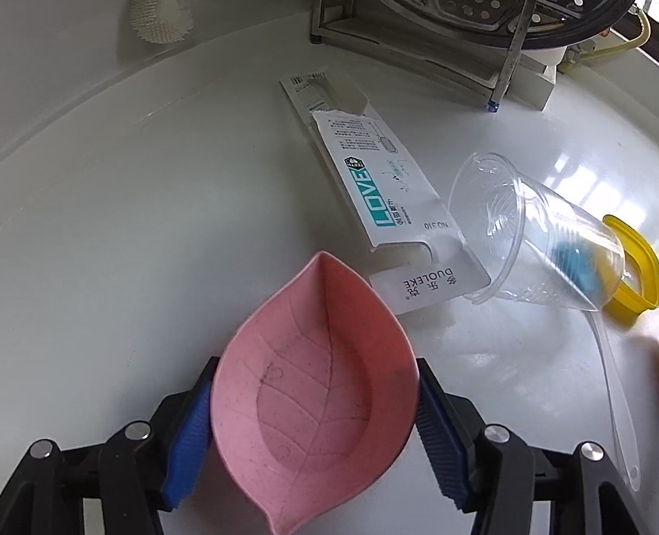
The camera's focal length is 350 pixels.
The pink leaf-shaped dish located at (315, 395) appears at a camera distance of 11.2 cm.
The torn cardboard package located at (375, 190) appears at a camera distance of 16.7 cm.
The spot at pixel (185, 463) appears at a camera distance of 7.1 cm.
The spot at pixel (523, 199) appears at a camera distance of 11.6 cm.
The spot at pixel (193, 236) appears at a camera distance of 16.8 cm.
